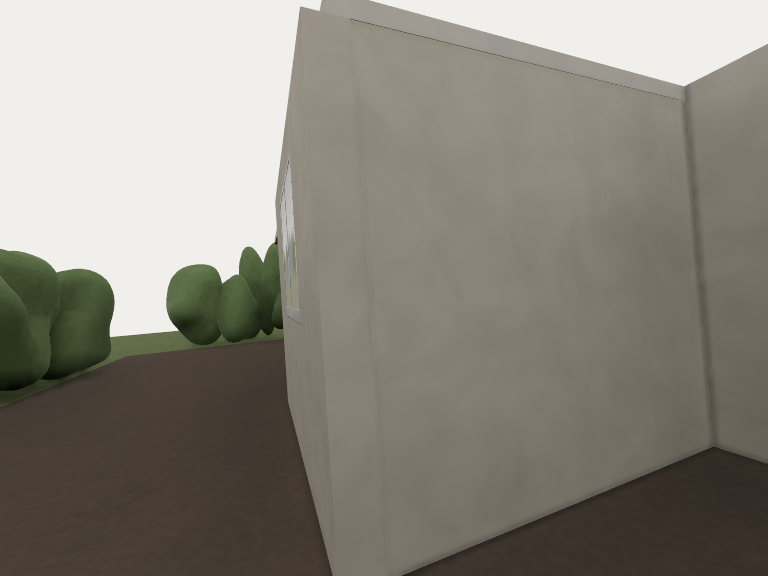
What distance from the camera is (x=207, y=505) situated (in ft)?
6.090

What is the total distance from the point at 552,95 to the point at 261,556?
105.82 inches

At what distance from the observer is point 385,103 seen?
1363 mm

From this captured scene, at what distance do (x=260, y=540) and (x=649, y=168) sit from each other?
3.004 meters

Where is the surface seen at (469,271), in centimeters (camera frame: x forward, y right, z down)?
(148.1, 39.5, -7.6)

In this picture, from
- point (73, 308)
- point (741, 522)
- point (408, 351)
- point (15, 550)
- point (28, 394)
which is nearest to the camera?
point (408, 351)

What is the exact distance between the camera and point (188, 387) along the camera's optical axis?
180.35 inches

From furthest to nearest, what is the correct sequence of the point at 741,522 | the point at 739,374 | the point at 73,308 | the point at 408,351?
the point at 73,308, the point at 739,374, the point at 741,522, the point at 408,351

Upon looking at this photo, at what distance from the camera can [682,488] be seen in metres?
1.720

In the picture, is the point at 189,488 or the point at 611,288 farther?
the point at 189,488

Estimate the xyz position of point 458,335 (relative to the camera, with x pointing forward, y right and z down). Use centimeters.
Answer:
(144.7, 33.6, 21.4)

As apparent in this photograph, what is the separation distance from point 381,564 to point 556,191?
190.1 centimetres

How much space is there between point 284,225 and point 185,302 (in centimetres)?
755.7

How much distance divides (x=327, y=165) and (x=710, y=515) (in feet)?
7.767

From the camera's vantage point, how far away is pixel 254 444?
102.62 inches

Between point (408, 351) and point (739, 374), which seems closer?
point (408, 351)

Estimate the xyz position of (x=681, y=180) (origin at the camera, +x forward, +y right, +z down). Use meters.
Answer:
(2.092, 1.939, -0.701)

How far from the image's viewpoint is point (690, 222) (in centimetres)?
211.0

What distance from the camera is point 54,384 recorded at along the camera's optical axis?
5.622m

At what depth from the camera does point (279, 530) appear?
1.615 m

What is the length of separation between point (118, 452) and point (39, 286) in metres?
4.457

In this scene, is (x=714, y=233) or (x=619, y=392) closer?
(x=619, y=392)

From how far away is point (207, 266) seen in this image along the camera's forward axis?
9626 mm
